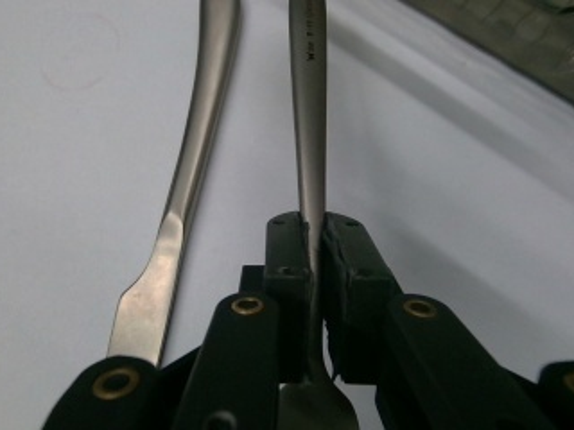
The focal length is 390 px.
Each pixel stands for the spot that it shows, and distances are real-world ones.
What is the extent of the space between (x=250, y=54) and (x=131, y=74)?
5.3 cm

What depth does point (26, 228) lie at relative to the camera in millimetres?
156

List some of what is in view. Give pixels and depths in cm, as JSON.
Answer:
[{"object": "fork", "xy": [305, 99], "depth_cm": 9.4}]

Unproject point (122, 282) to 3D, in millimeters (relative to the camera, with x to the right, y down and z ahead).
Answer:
(-63, 26, 147)

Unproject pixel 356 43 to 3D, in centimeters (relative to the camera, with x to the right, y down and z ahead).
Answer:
(2.8, -6.9, 15.8)

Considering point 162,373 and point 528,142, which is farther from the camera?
point 528,142

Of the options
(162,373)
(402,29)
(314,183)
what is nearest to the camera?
(162,373)

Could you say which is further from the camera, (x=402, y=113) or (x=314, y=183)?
(x=402, y=113)

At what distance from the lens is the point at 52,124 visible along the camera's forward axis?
0.165 meters

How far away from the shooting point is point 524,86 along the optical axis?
14.7 cm

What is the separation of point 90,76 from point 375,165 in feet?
0.425

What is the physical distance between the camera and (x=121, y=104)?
164mm

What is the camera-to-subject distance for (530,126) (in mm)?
143

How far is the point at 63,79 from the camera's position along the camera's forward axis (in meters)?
0.170

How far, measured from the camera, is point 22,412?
0.140 meters

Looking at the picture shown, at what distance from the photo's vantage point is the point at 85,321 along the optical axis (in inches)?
5.71

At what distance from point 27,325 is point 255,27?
15.2cm

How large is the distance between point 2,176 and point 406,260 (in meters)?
0.169
